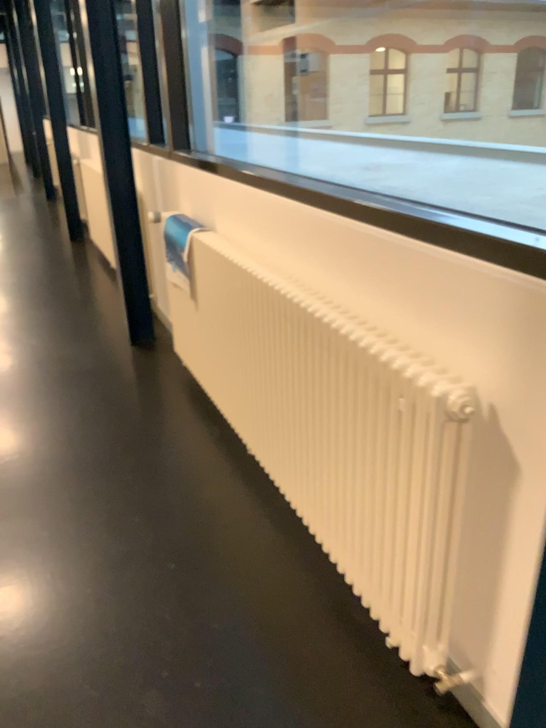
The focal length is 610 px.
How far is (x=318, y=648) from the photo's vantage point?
1.63 metres

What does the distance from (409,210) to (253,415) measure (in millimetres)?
1102

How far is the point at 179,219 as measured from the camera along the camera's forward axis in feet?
9.91

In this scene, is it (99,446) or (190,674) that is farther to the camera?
(99,446)

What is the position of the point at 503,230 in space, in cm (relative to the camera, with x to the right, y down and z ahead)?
(45, -24, 118)

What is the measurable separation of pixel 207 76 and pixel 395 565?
261 centimetres

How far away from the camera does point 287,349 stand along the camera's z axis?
1860 millimetres

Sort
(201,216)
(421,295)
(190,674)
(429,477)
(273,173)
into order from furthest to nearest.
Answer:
(201,216) → (273,173) → (190,674) → (421,295) → (429,477)

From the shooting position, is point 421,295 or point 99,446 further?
point 99,446

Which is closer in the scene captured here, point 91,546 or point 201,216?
point 91,546

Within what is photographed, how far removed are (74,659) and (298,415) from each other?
0.90 m

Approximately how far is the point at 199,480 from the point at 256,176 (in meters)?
1.17

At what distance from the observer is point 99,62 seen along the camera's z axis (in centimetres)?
316

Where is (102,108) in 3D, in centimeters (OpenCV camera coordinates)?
(-90, -131, 323)

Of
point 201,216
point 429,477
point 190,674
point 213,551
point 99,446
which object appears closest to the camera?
point 429,477

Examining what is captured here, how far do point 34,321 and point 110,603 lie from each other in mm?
2765

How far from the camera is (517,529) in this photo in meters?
1.12

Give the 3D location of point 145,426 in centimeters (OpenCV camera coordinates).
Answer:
(-57, 32, 276)

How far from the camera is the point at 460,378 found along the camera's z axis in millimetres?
1226

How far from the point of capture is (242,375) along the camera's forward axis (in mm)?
2334

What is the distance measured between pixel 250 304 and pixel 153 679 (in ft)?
3.83

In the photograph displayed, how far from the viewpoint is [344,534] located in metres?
1.70

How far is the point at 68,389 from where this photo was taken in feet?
10.3
